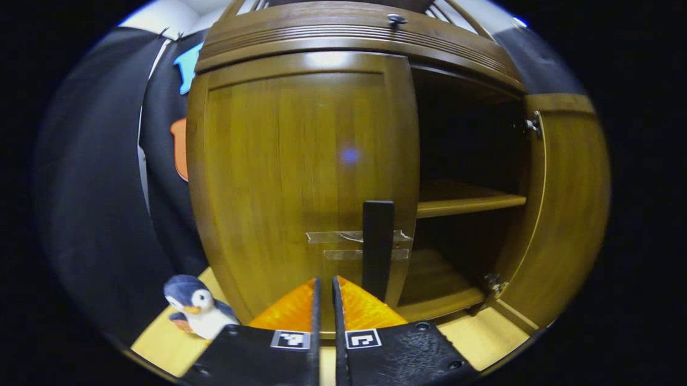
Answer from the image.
How far does the camera sit from the point at (456, 93)?
10.1 in.
What's the distance from my viewpoint to the point at (200, 143)?
6.4 in.
Work out how far the point at (277, 171) is from the camera's viewpoint.
7.3 in.
